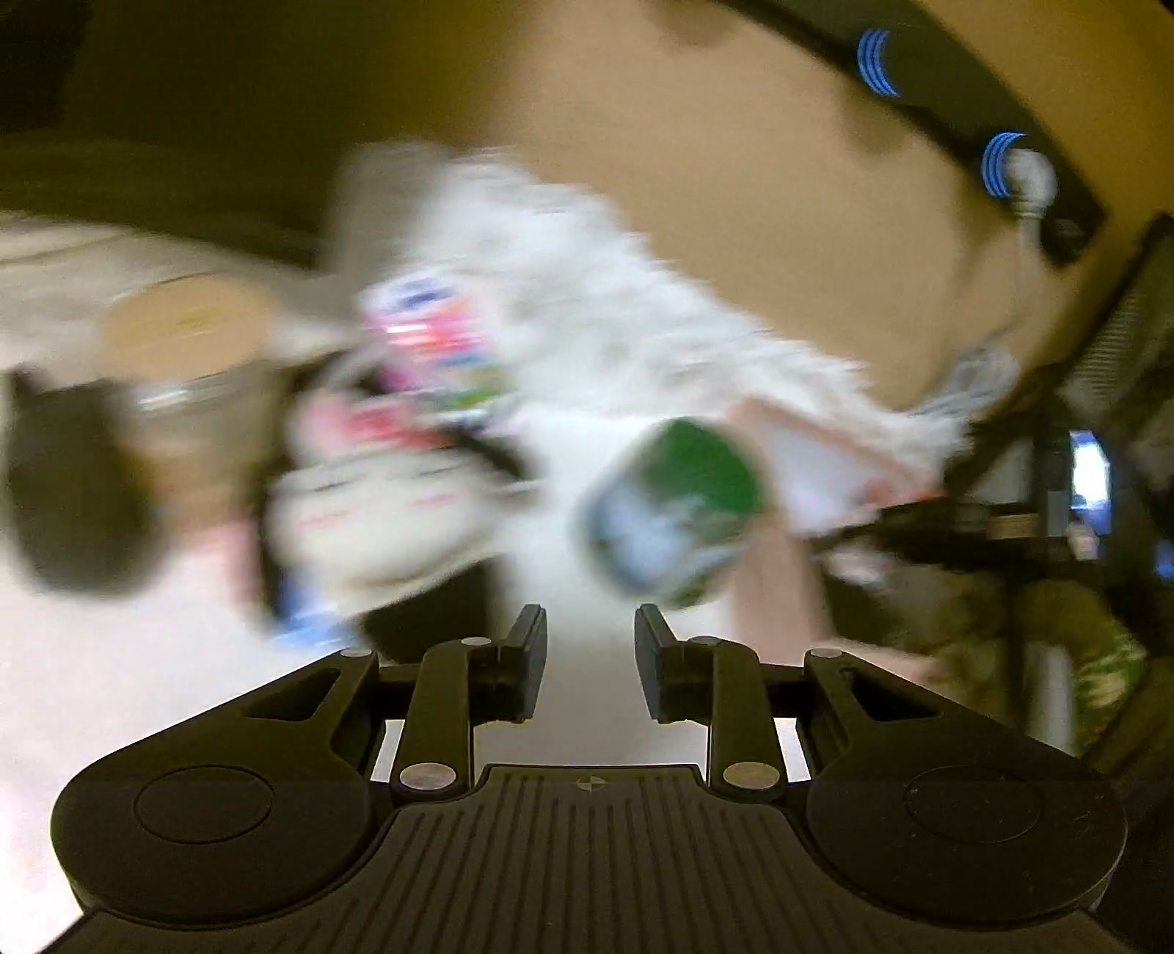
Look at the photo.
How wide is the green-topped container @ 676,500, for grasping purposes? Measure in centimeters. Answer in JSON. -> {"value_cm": 7.5}
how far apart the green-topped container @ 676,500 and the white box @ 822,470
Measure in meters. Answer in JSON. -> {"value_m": 0.212}
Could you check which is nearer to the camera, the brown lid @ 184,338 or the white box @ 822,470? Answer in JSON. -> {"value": "brown lid"}
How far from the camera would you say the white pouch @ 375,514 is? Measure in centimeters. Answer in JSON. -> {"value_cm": 18.8}
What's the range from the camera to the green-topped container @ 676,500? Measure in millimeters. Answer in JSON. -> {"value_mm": 242}
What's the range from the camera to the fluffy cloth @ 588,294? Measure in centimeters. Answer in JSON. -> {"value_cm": 33.4}
